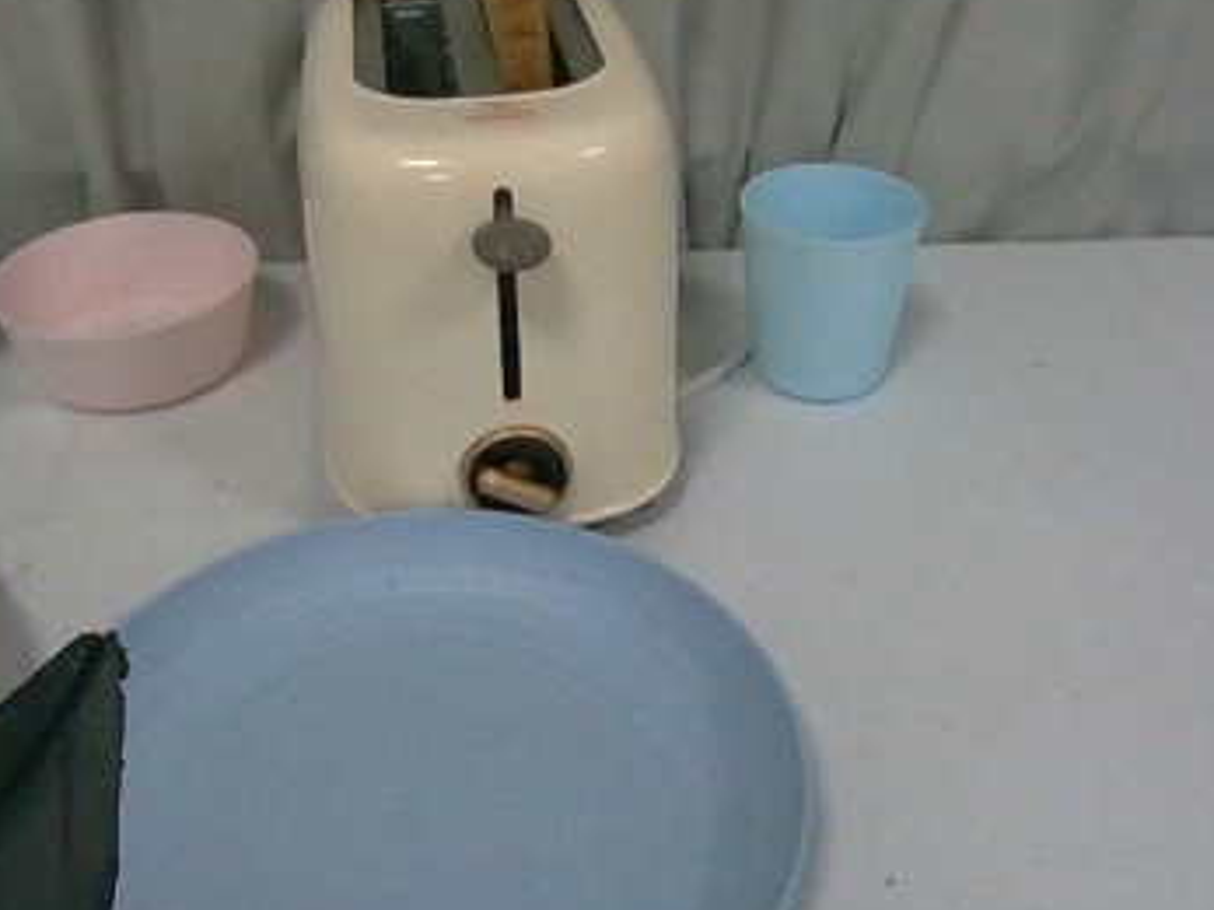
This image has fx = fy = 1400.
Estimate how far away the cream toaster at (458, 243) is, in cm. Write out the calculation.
Real span ≈ 12.6 cm
Opposite edges: (306, 243), (676, 243)
Apparent span = 676 - 306 = 370 px
Depth = focal length * real span / apparent span = 1400 * 12.6 / 370 = 47.7 cm
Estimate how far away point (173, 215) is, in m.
0.674
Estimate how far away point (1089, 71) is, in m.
0.652
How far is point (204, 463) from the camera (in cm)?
56.7
